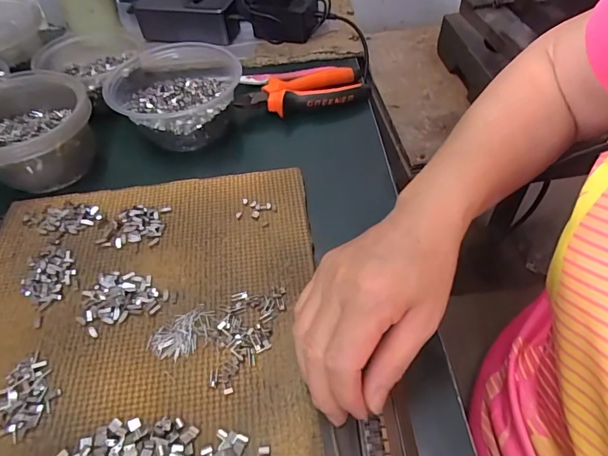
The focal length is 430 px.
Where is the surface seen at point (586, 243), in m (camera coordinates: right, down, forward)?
(0.150, 0.008, 0.221)

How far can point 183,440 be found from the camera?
27.5 cm

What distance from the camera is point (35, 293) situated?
35.2 cm

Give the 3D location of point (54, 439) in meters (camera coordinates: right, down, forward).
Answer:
(-0.154, 0.130, 0.287)

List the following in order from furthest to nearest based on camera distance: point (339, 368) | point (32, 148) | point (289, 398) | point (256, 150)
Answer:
point (256, 150) → point (32, 148) → point (289, 398) → point (339, 368)

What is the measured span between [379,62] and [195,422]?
19.22 inches

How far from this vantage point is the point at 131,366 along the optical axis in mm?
311

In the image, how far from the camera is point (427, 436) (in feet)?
0.912

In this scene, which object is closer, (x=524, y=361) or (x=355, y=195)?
(x=524, y=361)

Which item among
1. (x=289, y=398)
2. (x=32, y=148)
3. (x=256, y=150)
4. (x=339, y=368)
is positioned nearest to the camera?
(x=339, y=368)

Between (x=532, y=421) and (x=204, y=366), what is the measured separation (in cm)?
22.6

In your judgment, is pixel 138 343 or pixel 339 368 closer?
pixel 339 368

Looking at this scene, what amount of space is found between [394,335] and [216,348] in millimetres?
133

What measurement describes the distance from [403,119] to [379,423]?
351 mm

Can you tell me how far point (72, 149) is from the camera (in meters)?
0.422

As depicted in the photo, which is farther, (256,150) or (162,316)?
(256,150)

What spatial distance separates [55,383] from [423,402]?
24.6 cm

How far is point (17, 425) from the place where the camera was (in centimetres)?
29.1

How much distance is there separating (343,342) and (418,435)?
10.0 cm

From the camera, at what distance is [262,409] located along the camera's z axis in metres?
0.286

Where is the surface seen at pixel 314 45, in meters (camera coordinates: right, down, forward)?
(0.015, -0.243, 0.566)

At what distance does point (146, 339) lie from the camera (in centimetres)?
32.3

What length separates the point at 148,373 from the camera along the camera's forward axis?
0.307m
